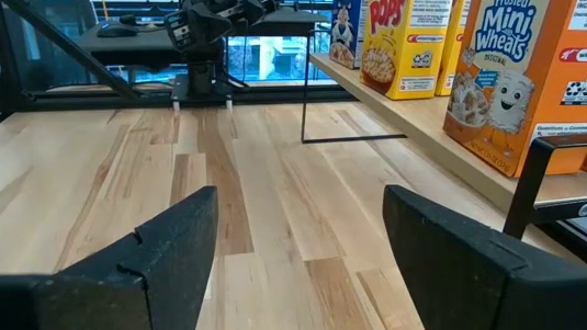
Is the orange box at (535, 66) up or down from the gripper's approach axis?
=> up
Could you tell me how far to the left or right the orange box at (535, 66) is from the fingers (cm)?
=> 12.4 cm to the right
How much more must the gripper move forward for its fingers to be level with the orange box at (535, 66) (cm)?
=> 8.5 cm
